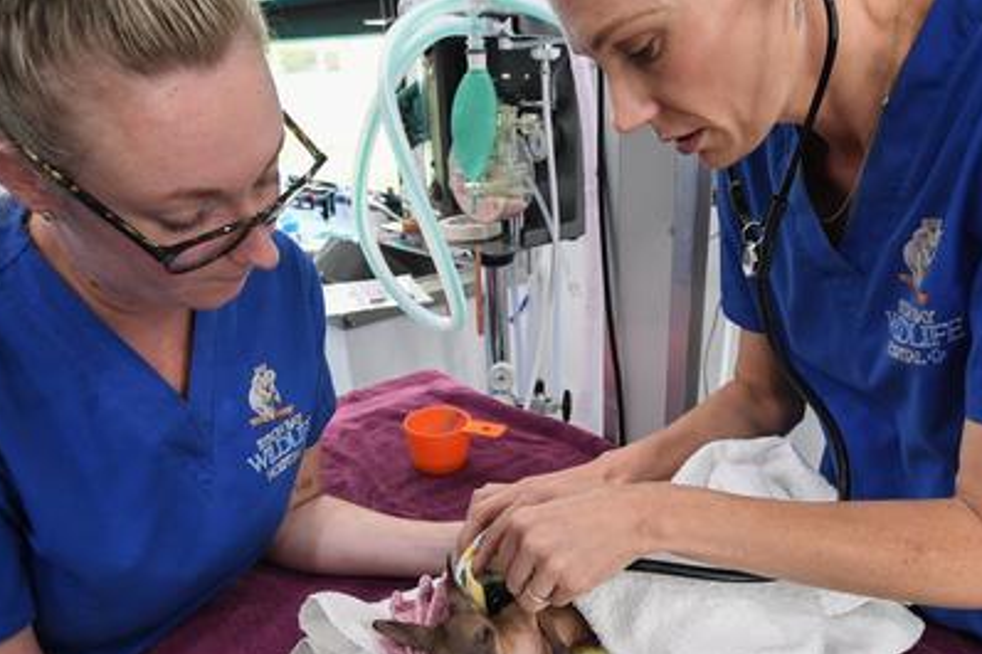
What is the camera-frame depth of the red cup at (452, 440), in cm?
131.3
